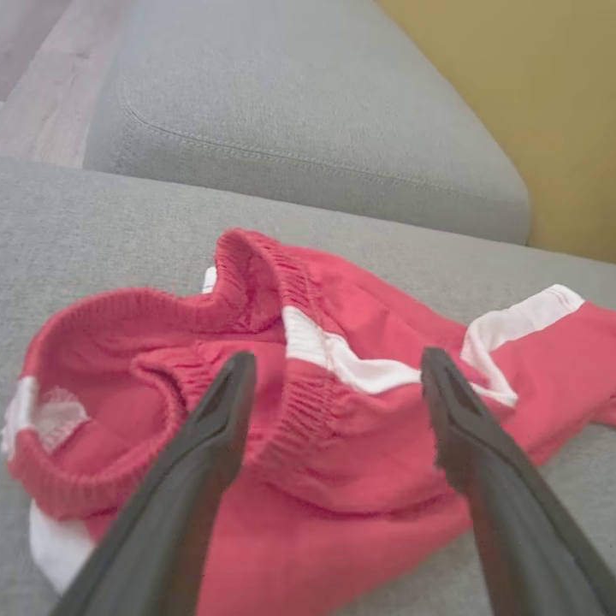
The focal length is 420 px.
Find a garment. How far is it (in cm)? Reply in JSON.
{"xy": [559, 359], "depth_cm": 23.9}
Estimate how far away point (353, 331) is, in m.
0.159
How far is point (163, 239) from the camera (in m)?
0.236
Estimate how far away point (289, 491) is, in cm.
13.0
